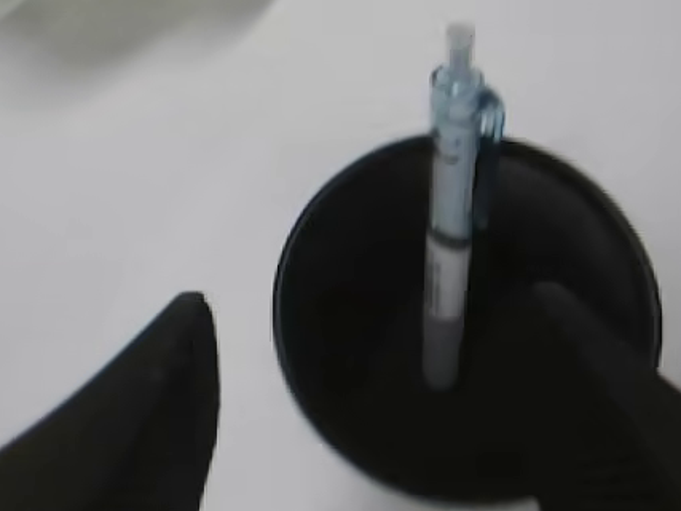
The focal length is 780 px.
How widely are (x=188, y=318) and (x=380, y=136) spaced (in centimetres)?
17.5

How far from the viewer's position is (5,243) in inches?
10.56

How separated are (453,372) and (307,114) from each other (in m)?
0.102

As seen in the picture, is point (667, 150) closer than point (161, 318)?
No

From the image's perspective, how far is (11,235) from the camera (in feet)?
0.882

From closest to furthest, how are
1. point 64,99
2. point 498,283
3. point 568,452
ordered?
point 568,452 < point 498,283 < point 64,99

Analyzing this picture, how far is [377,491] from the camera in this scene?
24.7 centimetres

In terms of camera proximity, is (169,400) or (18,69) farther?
(18,69)

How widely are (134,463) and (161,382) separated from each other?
0.011 meters

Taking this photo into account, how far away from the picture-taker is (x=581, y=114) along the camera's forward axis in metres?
0.269

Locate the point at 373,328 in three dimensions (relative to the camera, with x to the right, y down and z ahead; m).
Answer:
(0.010, 0.022, 0.242)

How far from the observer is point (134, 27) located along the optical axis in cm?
28.3

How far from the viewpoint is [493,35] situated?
279 millimetres

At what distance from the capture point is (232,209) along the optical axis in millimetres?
264

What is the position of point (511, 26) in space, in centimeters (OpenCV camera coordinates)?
(6.3, -8.4, 27.9)

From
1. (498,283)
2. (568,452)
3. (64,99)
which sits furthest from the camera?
(64,99)

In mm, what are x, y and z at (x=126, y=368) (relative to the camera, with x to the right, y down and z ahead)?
(-25, 13, 96)

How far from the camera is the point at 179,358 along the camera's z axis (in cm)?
10.1

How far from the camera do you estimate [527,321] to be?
11.2 centimetres

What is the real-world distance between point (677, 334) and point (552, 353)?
170 millimetres

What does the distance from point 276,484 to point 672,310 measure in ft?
0.446

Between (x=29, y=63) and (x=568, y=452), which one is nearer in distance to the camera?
(x=568, y=452)

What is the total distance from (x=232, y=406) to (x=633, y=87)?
175 millimetres
